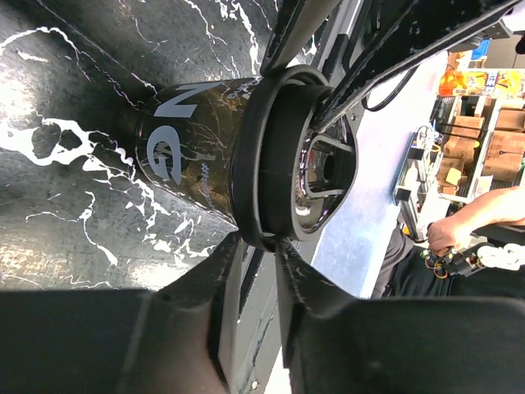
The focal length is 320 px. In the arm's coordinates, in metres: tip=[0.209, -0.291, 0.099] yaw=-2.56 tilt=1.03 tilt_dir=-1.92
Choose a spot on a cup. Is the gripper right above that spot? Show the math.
Cup: pixel (189, 156)
Where the gripper would land: (143, 201)
Offset right in the picture ~ -0.015 m (measured in the arm's xy plane; from this camera angle, the point appears right of the landing spot)
Offset up in the picture ~ 0.039 m
Picture right, in the arm's axes = (cos(yaw), sin(yaw)) = (cos(-2.56), sin(-2.56)) = (-0.836, -0.549)
Picture up, in the arm's axes = (-sin(yaw), cos(yaw)) = (0.549, -0.836)
Move = offset right * picture right + offset up * picture up = -0.015 * (-0.836, -0.549) + 0.039 * (0.549, -0.836) = (0.034, -0.024) m
Target = tip + move = (0.209, -0.291) + (0.034, -0.024) = (0.243, -0.315) m
Distance to move = sqrt(0.034**2 + (-0.024)**2) = 0.042 m
Lined up (within 0.02 m)? 0.042 >= 0.02, so no
